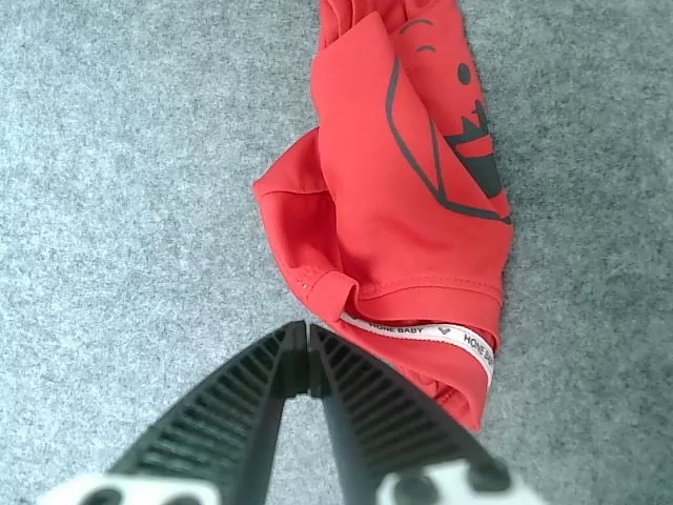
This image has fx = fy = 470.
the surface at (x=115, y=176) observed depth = 286 mm
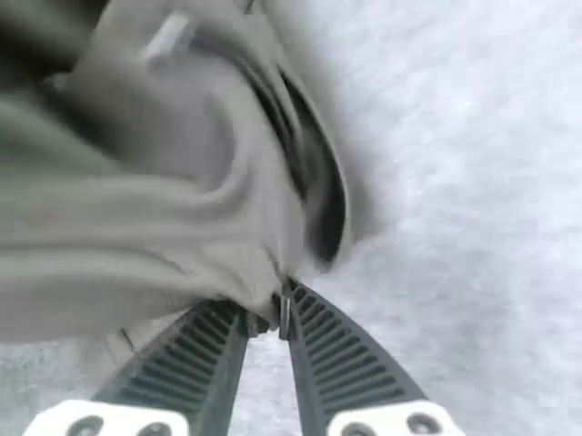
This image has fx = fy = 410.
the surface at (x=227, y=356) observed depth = 97 mm
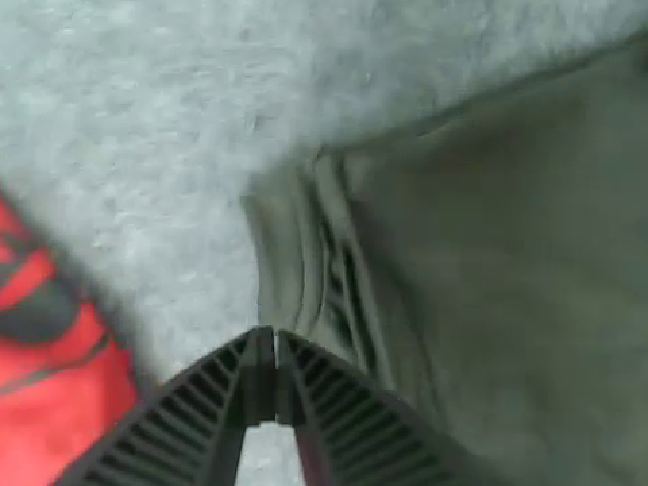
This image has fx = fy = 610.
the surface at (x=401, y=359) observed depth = 246 mm
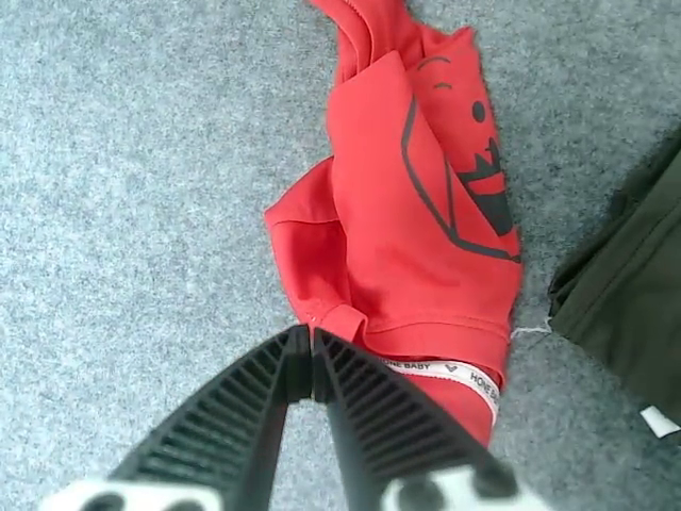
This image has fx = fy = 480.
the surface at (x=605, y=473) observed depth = 255 mm
